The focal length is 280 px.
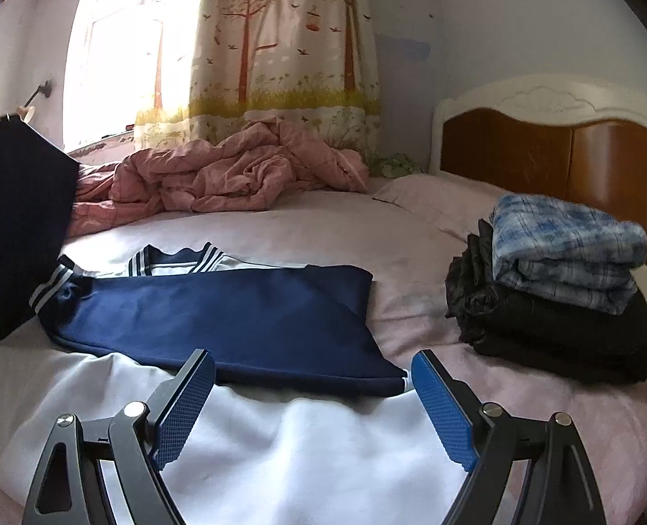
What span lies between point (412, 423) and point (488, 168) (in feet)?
3.444

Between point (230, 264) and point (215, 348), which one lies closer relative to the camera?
point (215, 348)

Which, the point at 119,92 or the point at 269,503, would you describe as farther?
the point at 119,92

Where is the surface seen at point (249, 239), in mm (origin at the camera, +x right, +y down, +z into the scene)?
(-138, -44, 505)

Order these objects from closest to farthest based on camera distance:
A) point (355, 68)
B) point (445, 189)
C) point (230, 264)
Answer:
point (230, 264) < point (445, 189) < point (355, 68)

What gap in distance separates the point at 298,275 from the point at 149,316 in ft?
0.633

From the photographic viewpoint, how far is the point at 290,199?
79.8cm

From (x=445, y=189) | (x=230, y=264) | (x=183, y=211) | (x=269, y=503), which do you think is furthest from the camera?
(x=183, y=211)

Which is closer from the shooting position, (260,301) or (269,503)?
(269,503)

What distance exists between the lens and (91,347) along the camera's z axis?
7.73 inches

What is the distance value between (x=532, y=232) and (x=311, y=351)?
22.1 cm

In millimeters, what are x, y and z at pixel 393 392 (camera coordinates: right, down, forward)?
(46, 83, 159)

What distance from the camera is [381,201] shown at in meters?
0.811

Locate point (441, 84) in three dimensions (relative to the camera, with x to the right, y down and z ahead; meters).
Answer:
(0.625, -0.944, 1.131)

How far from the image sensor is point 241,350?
224mm

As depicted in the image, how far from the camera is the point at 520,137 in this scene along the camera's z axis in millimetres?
682

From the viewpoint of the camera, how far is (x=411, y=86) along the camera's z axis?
1.145 metres

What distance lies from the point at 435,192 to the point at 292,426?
63.7cm

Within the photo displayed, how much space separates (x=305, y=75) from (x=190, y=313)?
110.9cm

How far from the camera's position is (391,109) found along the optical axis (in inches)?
46.81

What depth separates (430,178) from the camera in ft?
2.271

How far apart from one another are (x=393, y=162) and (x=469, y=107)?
0.479m

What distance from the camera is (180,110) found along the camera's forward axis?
1.024m
